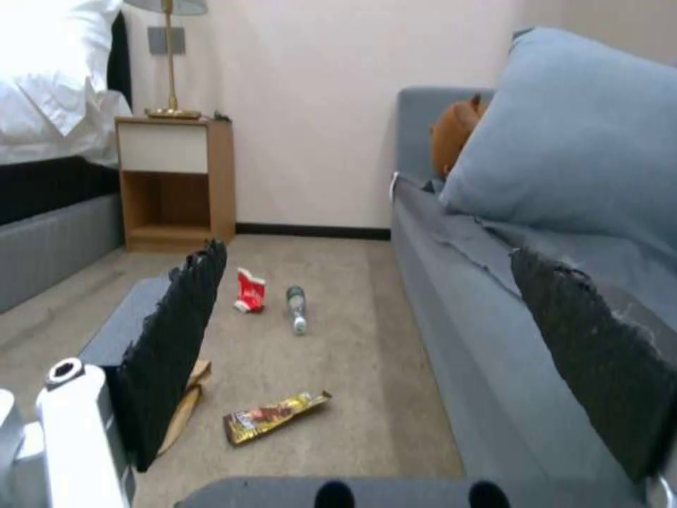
**What depth would a depth sensor at the camera report for the carton at x=249, y=291? Measure in cm.**
110.4

**Which of the spot at pixel x=626, y=116 and the spot at pixel x=384, y=133 is at the front, depth-wise?**
spot at pixel x=626, y=116

**Find the distance between the spot at pixel x=499, y=57 and the spot at pixel x=206, y=444. Measure in cm.**
173.8

